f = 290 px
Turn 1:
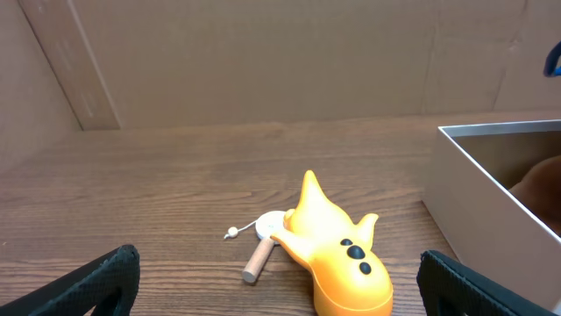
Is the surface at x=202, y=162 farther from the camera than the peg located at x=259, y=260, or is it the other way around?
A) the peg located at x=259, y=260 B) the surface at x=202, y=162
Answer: B
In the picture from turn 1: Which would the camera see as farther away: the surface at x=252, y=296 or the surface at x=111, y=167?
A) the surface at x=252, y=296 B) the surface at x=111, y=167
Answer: B
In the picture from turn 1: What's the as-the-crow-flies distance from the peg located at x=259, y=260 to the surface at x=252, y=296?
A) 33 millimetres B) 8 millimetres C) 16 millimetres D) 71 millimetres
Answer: A
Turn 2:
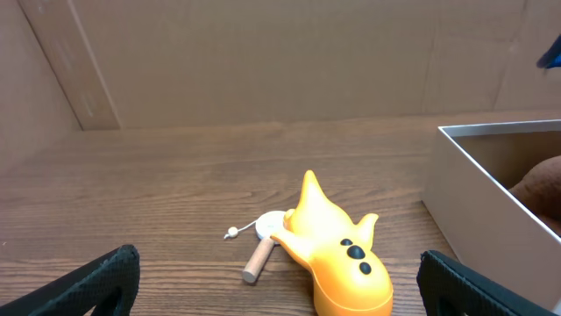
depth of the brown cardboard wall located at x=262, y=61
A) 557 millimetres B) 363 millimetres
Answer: A
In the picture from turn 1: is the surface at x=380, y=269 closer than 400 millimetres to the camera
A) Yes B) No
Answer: A
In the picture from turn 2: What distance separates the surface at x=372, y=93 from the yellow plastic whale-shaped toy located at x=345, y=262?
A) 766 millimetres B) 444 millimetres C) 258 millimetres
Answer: B
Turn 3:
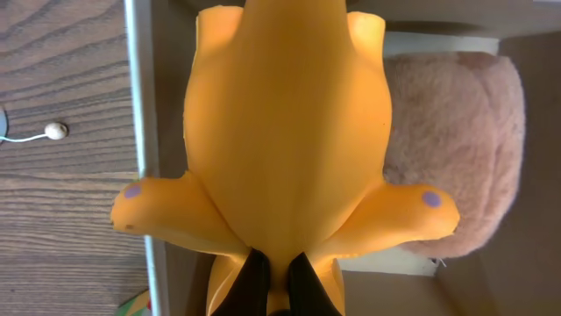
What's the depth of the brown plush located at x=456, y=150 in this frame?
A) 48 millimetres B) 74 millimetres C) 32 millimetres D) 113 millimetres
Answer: D
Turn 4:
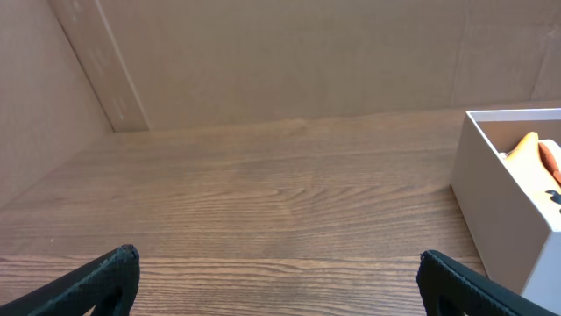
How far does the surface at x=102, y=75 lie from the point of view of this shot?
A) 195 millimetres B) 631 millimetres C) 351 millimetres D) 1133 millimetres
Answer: B
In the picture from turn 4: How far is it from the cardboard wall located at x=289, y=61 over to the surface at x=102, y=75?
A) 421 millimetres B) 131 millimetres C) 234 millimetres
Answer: A
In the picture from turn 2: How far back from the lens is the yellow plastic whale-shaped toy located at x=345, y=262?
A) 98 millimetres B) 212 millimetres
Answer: B
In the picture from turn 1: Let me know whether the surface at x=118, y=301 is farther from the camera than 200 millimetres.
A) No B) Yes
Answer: A
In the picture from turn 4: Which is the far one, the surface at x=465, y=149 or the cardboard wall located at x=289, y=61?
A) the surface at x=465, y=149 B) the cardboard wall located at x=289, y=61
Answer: B
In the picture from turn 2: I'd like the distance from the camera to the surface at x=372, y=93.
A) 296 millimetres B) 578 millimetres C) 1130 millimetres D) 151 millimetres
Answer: B
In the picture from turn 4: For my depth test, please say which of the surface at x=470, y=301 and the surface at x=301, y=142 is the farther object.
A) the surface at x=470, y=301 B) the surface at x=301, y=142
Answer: B
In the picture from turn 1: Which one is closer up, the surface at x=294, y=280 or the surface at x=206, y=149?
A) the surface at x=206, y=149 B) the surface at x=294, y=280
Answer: B
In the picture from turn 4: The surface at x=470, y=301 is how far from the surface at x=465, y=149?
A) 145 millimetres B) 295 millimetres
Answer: B
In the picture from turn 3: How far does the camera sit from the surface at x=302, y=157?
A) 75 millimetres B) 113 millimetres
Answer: A
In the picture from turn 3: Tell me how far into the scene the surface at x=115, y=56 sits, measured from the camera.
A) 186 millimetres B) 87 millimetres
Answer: A
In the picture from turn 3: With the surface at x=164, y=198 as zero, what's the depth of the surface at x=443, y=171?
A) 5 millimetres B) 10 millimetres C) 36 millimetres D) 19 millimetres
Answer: C
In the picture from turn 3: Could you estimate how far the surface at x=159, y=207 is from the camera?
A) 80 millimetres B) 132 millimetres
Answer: A
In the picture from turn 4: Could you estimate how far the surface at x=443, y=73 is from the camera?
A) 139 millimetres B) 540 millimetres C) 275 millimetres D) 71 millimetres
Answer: B
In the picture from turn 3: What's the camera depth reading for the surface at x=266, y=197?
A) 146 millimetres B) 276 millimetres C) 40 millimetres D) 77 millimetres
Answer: D
